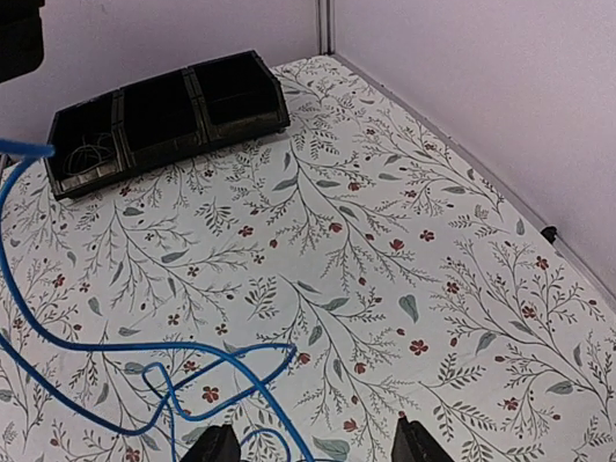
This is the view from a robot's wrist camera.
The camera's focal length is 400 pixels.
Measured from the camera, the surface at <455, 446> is 11in away.
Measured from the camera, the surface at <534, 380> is 13in away.
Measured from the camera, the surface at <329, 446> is 12in away.
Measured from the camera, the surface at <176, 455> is 12in away.
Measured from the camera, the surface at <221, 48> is 29in away.
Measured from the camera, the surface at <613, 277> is 15in away.
